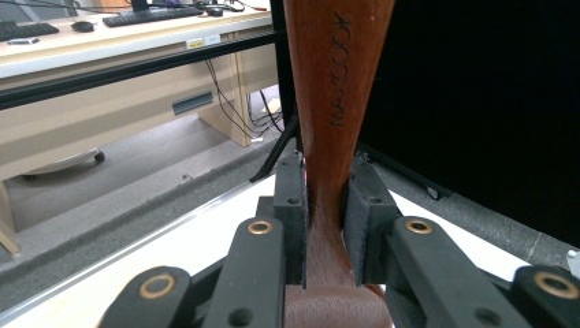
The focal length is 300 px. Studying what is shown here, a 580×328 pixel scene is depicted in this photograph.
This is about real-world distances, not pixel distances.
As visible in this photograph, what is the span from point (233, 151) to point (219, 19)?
839mm

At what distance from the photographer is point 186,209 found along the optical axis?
159.4 centimetres

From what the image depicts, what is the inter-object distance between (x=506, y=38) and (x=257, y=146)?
1355mm

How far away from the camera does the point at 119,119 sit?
46.21 inches

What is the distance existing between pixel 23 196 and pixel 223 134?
1.119 metres

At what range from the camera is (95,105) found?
3.629 ft

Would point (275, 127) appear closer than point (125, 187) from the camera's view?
No

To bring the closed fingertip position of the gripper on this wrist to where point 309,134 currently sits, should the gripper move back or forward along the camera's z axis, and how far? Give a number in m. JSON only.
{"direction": "back", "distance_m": 0.032}

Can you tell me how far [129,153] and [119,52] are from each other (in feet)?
3.119

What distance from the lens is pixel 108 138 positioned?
3.838 ft

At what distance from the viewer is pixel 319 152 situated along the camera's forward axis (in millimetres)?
83

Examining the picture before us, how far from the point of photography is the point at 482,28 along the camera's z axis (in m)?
0.802

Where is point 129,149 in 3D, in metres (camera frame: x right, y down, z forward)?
(-1.027, -0.094, 1.887)

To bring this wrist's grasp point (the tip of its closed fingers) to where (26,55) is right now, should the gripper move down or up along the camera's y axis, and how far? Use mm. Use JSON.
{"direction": "up", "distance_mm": 346}

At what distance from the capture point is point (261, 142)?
6.153ft

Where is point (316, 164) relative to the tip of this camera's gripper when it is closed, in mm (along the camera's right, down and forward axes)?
(-2, -7, -27)

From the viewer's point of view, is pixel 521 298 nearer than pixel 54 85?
Yes

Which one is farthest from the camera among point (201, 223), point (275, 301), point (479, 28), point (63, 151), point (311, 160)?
point (63, 151)

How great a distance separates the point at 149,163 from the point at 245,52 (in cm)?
85.1

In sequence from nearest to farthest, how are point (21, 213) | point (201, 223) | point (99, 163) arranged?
point (201, 223) < point (21, 213) < point (99, 163)

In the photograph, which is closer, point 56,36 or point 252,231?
point 252,231

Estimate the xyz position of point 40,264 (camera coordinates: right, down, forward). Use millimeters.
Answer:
(-1004, 403, 1184)

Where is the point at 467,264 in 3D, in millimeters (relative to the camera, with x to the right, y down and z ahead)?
(35, 20, 59)

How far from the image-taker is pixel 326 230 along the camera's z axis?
0.101 metres

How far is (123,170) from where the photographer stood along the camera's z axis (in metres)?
1.667

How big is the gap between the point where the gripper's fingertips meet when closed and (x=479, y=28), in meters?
0.941

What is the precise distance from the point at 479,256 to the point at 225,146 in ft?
5.864
